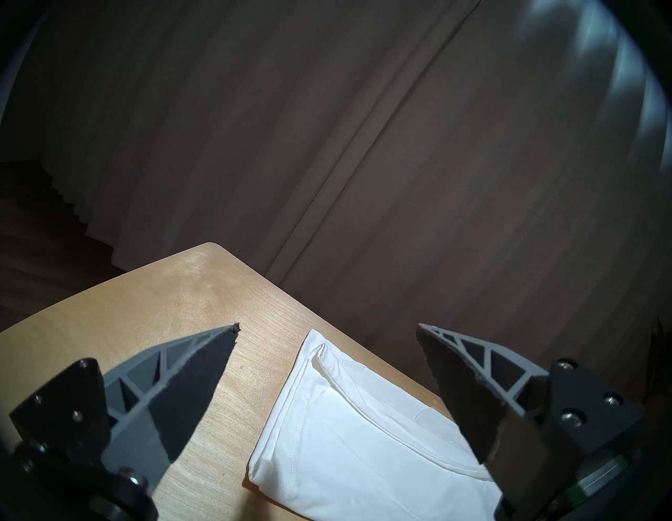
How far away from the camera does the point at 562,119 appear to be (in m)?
0.72

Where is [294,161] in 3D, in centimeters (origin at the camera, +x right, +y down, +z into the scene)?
(-13.3, -35.4, 90.7)

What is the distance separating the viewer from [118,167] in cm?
102.5

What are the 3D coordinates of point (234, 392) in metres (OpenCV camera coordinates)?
(-0.098, 0.133, 0.241)

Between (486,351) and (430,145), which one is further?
(430,145)

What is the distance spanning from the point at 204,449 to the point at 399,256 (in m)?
0.84

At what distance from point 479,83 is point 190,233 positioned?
4.031 ft

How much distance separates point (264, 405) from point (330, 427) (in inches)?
3.14

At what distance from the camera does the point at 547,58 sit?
0.67m

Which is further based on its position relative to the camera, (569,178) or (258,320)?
(569,178)

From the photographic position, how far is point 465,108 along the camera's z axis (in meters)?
0.77

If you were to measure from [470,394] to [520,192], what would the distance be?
0.98 meters

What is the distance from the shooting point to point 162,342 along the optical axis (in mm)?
236

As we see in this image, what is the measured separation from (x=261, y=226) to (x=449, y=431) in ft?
2.85

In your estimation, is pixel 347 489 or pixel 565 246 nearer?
pixel 347 489

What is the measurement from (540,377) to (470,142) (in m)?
0.94

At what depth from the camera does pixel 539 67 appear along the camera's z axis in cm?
68.9

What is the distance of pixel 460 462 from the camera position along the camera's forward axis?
323 mm

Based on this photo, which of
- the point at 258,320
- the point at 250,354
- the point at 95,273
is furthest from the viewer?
the point at 95,273

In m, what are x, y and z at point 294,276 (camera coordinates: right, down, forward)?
(-0.149, 0.071, 1.019)

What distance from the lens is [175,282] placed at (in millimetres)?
310

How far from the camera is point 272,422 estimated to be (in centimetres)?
23.2

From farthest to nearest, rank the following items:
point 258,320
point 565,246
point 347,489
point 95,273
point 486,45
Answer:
point 95,273 > point 565,246 > point 486,45 > point 258,320 > point 347,489
